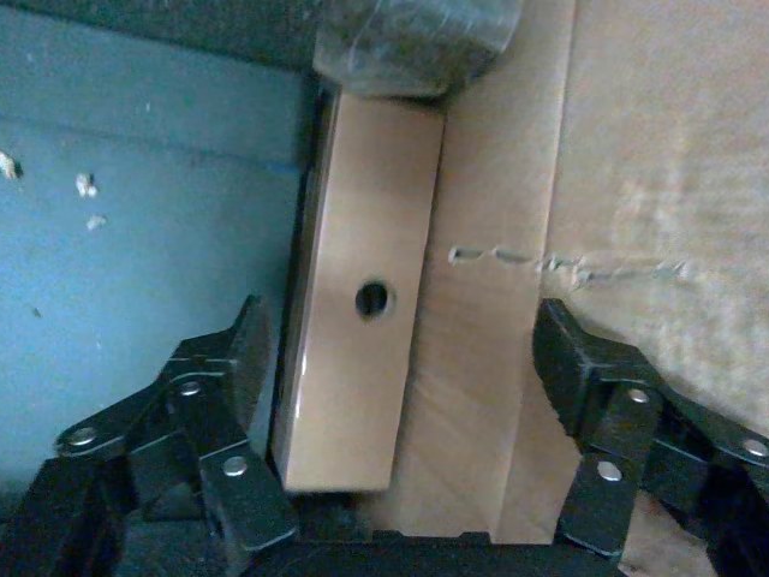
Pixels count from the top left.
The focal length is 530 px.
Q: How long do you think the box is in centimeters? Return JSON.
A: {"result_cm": 16.5}
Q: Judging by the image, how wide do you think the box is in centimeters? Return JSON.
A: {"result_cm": 5.0}
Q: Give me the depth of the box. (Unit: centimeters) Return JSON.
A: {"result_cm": 22.0}
